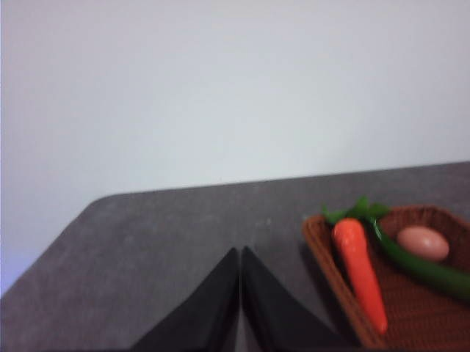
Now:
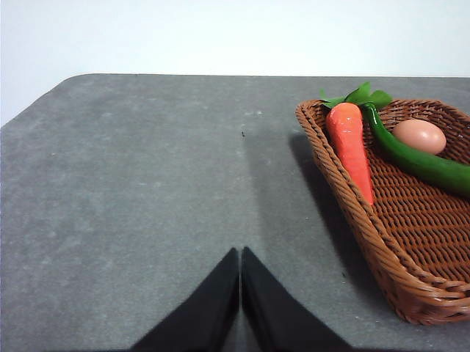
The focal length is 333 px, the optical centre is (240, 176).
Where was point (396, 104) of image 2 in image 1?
[395, 212]
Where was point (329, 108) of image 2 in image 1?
[332, 225]
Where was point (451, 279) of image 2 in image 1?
out of view
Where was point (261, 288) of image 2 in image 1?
on the gripper
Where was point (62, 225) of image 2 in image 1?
out of view
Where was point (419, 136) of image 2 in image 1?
[422, 243]
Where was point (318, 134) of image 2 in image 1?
[324, 256]
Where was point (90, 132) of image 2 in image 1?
[115, 260]
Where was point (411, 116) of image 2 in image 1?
[412, 223]
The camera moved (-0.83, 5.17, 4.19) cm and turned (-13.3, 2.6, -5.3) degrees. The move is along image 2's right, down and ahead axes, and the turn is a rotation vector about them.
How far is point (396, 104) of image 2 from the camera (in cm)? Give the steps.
Match in image 1: (395, 212)
Lens distortion: small
Without the rotation = (395, 212) rotated by (13.3, -2.6, 5.3) degrees = (376, 148)
Parallax in y = 148 - 104 = 44 px
Pixels from centre = 148 - 176 = -28 px
Depth = (focal length * move down - pixels from centre * move ahead) / parallax = (333 * 5.17 - (-28) * 4.19) / 44 = (1721.61 - (-117.32)) / 44 = 1838.93 / 44 = 41.8 cm
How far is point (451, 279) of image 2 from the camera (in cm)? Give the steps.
Match in image 1: out of view, so can't triangulate
Estimated depth ~ 25.4 cm
